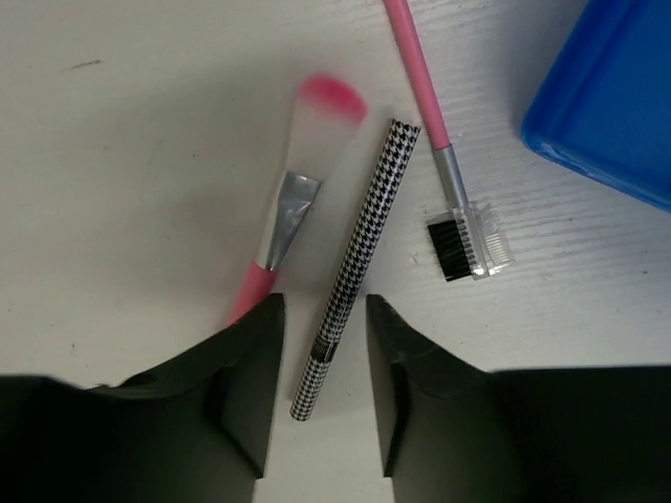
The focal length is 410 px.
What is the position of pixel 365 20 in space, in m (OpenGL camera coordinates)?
(0.008, 0.067, -0.115)

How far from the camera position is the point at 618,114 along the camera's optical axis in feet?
0.352

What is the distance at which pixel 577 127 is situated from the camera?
0.359 feet

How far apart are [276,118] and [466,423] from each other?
11.0cm

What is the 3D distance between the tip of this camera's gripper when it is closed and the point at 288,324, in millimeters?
22

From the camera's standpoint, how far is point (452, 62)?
119 mm

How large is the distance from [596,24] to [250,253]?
0.122 meters

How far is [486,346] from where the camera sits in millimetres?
164

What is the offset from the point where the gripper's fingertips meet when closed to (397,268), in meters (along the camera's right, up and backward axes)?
(0.027, 0.012, 0.000)

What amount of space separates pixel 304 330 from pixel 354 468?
0.280ft

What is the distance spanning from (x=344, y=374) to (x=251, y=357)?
8.2 cm

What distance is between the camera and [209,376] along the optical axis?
0.248ft

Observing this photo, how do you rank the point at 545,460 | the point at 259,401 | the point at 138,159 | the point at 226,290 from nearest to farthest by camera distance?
the point at 545,460
the point at 259,401
the point at 138,159
the point at 226,290

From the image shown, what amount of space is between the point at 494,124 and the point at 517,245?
0.143ft

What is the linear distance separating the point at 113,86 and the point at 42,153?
0.036 m

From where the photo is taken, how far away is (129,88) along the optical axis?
0.125m

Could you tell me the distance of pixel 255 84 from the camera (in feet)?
0.406

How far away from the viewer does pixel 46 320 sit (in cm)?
16.7

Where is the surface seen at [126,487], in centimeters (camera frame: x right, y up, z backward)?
(-2.6, -2.8, -4.9)

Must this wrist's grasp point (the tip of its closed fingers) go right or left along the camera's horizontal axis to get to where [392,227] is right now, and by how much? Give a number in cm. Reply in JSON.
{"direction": "right", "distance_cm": 2.5}

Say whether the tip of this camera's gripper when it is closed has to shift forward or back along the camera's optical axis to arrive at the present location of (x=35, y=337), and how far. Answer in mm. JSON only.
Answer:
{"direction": "forward", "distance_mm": 22}

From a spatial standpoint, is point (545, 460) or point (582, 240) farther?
point (582, 240)

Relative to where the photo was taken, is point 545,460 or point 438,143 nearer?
point 545,460

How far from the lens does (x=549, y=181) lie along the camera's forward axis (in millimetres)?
133

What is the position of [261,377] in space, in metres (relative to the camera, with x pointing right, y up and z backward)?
(-0.021, -0.032, -0.110)

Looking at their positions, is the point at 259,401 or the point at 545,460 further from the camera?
the point at 259,401

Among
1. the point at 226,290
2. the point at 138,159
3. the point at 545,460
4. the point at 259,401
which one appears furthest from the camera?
the point at 226,290
